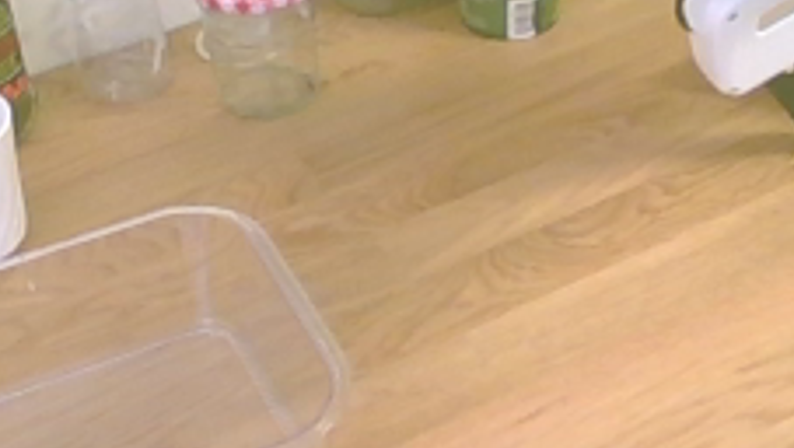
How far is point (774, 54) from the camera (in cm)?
75.9
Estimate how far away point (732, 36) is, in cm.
73.8
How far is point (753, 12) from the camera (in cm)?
73.1
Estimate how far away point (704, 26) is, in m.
0.737
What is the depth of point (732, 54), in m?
0.747
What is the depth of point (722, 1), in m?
0.725
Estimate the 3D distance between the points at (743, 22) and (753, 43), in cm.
2.0
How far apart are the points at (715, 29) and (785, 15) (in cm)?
4.5
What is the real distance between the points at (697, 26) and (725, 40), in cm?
1.7
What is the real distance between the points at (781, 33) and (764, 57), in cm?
1.7
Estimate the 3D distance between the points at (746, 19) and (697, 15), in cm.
2.5
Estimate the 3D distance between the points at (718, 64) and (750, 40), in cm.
2.1
